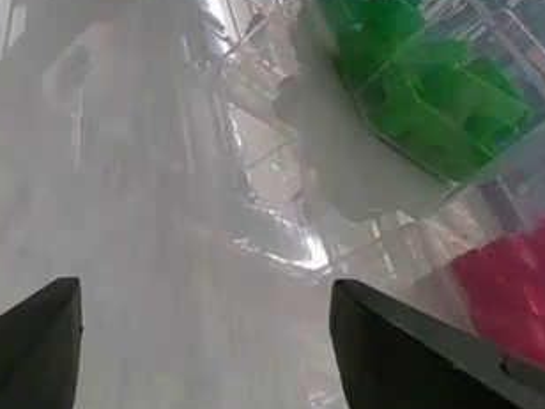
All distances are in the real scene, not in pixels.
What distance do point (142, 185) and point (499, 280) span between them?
22.6 centimetres

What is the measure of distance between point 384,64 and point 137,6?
218mm

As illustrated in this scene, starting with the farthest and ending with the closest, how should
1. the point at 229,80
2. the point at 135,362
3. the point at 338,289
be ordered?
the point at 229,80 → the point at 135,362 → the point at 338,289

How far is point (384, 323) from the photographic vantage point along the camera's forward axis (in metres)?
0.091

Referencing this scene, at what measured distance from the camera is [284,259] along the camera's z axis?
253 mm

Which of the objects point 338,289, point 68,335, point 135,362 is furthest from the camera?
point 135,362

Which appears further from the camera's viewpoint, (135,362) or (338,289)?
(135,362)

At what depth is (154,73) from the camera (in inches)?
10.52

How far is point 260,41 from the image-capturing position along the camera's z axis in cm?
40.2

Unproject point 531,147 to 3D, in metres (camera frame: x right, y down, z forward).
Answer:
(0.145, -0.032, 0.366)

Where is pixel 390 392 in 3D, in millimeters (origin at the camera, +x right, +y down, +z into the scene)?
(17, 28, 91)

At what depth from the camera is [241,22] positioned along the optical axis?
1.310 feet

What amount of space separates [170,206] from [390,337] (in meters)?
0.138

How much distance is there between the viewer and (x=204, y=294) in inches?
7.81

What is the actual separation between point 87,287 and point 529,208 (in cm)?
27.6

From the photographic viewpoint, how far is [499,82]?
43.2 cm

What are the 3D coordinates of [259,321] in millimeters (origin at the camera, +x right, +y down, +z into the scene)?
(-6, 43, 212)

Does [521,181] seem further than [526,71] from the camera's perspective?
No

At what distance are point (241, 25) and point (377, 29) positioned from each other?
0.127 meters

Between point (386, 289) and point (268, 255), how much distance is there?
9.1cm

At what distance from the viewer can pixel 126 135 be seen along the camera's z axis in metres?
0.220

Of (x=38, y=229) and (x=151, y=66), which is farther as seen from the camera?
(x=151, y=66)

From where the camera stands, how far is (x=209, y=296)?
0.200 meters
